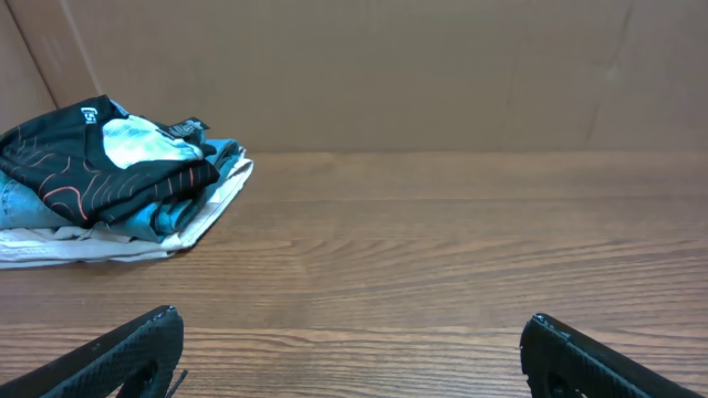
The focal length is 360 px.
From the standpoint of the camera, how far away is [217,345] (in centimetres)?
28.5

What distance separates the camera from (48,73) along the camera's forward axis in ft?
1.896

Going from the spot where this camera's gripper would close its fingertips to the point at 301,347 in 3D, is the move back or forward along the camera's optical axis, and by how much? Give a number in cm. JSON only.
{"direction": "forward", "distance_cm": 18.7}

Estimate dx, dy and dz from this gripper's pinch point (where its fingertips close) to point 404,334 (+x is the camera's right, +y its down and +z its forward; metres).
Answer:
(0.041, 0.076, 0.197)

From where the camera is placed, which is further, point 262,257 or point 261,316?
point 262,257

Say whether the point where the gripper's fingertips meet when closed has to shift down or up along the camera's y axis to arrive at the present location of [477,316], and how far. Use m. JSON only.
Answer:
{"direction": "down", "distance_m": 0.066}

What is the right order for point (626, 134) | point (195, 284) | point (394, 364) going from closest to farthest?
point (394, 364) → point (195, 284) → point (626, 134)

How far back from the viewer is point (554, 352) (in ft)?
0.267

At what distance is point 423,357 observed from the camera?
0.272m

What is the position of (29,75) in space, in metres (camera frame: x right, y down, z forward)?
(-0.528, -0.202, 0.577)

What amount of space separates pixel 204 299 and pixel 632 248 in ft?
1.443

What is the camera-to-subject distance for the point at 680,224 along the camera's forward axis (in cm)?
41.3

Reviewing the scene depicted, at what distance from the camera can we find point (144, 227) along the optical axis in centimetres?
34.1

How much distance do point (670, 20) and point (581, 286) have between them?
1.452 ft

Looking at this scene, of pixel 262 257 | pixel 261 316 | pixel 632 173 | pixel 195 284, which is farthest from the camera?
pixel 632 173

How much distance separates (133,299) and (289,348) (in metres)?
0.164

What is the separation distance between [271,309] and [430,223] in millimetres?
208

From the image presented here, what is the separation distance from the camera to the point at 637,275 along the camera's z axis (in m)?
0.344

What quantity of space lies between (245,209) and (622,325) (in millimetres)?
410

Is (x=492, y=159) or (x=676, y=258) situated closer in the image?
(x=676, y=258)

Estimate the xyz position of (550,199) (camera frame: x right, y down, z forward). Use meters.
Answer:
(0.256, -0.001, 0.469)

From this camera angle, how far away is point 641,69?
536mm

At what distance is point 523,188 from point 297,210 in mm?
312

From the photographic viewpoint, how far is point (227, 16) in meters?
0.517

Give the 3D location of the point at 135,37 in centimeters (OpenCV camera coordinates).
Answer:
(-33.3, -24.7, 53.9)

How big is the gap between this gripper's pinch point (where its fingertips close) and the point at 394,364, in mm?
197

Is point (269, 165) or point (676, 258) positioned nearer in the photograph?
point (676, 258)
